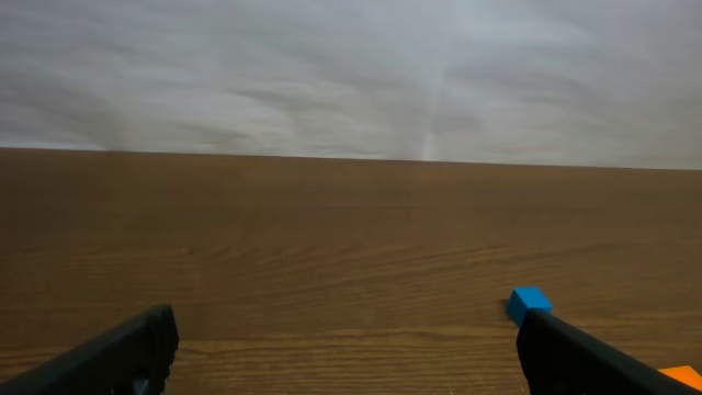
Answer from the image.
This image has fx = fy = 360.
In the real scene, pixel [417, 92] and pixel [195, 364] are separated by 51.8 centimetres, point to point.
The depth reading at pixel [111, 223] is 41.7 centimetres.
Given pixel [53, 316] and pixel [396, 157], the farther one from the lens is pixel [396, 157].
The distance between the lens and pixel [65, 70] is 51.5 centimetres.
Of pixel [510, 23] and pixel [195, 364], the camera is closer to pixel [195, 364].
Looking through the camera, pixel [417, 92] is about 61.0 centimetres away.
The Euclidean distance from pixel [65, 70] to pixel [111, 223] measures 27.2 centimetres.
